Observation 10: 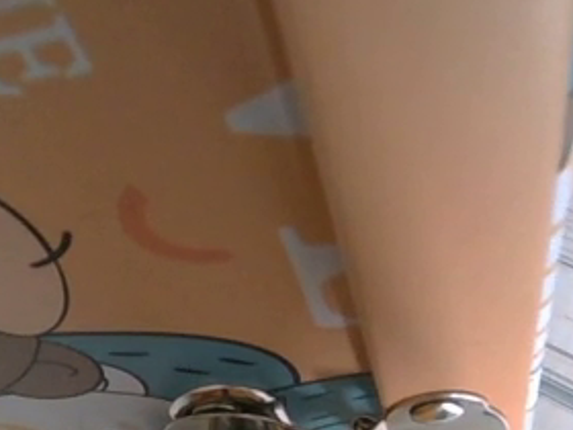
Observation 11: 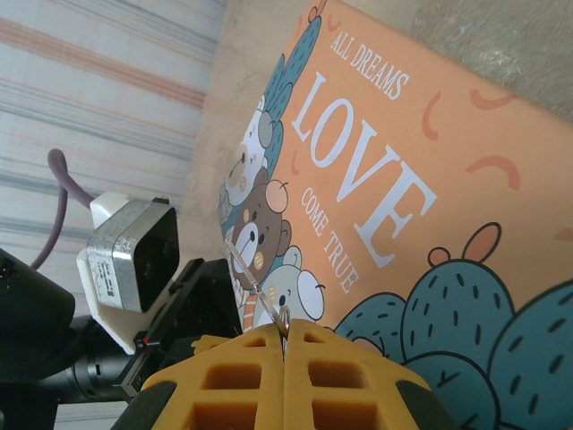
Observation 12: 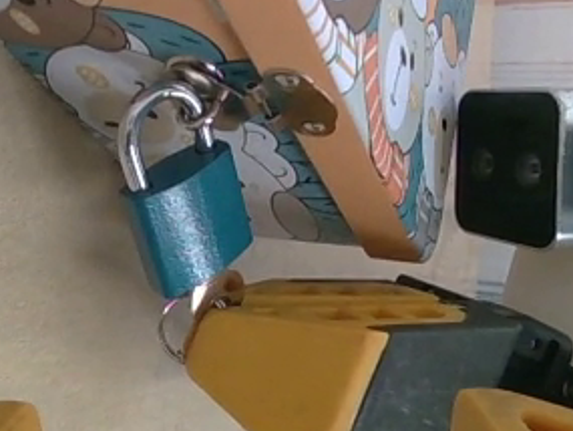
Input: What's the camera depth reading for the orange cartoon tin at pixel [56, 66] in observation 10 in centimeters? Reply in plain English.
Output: The orange cartoon tin at pixel [56, 66] in observation 10 lies at roughly 5.1 cm from the camera.
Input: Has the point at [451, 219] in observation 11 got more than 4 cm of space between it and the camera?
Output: Yes
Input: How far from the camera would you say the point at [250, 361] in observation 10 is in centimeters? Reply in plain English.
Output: The scene depth at the point at [250, 361] in observation 10 is 7.7 cm.
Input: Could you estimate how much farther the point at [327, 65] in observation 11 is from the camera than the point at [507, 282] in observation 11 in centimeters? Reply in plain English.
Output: The depth offset of the point at [327, 65] in observation 11 relative to the point at [507, 282] in observation 11 is 7.5 cm.
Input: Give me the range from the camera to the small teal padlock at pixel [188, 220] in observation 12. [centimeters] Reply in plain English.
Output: In camera coordinates, the small teal padlock at pixel [188, 220] in observation 12 has a depth of 15.8 cm.
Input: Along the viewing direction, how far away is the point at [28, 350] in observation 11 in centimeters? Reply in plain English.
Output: Measured from the camera, the point at [28, 350] in observation 11 is 19.2 cm away.
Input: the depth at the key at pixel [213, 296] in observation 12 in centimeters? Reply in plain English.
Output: The range from the camera to the key at pixel [213, 296] in observation 12 is 17.6 cm.
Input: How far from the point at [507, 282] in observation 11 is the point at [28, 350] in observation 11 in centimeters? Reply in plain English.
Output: Measured in 3D, the distance from the point at [28, 350] in observation 11 to the point at [507, 282] in observation 11 is 23.1 cm.
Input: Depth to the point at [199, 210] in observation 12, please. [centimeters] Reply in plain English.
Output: The distance between the lens and the point at [199, 210] in observation 12 is 15.9 cm.
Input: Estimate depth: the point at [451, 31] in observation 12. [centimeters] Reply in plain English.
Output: The estimated depth of the point at [451, 31] in observation 12 from the camera is 21.5 cm.
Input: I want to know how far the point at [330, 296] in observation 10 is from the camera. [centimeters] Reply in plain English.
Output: In camera coordinates, the point at [330, 296] in observation 10 has a depth of 6.8 cm.
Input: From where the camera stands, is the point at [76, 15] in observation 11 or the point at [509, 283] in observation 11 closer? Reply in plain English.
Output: Looking at the point at [76, 15] in observation 11 and the point at [509, 283] in observation 11, what sits nearer the lens is the point at [509, 283] in observation 11.
